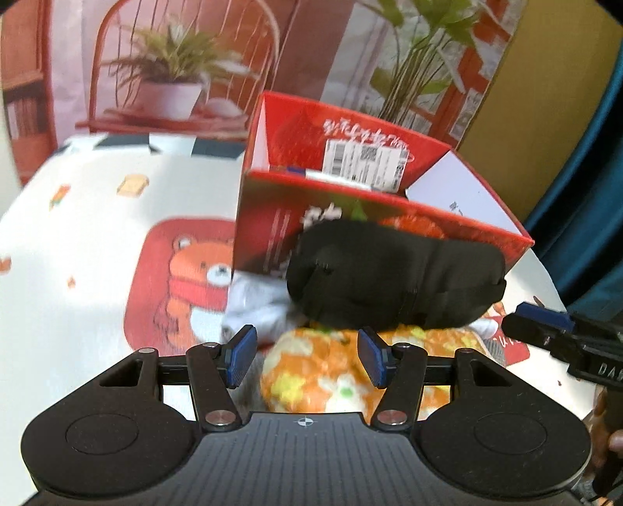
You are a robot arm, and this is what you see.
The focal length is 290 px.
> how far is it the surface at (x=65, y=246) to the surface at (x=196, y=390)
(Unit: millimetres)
295 mm
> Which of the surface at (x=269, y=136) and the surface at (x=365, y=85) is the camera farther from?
The surface at (x=365, y=85)
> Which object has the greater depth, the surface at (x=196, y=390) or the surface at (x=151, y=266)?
The surface at (x=151, y=266)
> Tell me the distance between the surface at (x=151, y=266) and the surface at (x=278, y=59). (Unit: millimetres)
474 mm
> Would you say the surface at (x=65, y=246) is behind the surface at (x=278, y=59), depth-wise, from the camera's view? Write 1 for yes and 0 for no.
0
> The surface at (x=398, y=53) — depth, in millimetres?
480 mm
